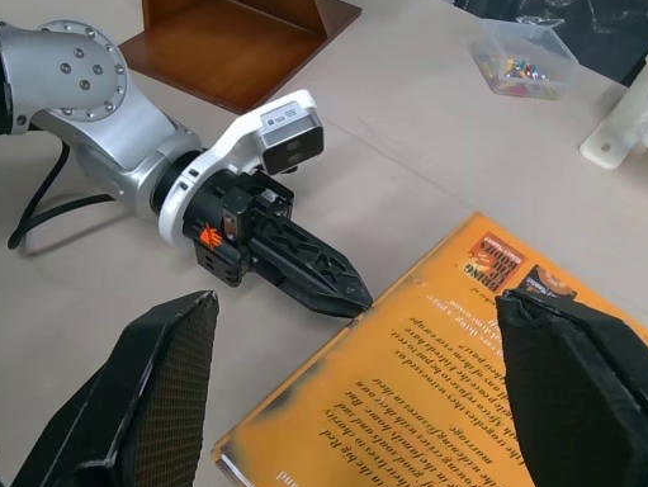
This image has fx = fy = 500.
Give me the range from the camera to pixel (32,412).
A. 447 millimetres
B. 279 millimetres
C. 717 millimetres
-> B
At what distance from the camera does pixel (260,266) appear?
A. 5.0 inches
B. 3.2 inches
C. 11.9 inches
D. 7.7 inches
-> C
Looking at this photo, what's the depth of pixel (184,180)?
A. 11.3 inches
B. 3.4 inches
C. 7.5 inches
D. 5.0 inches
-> A
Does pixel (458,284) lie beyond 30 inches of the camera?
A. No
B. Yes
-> A
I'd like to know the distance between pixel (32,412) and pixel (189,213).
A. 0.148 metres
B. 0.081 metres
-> A
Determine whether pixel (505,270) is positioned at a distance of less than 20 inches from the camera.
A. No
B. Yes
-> B
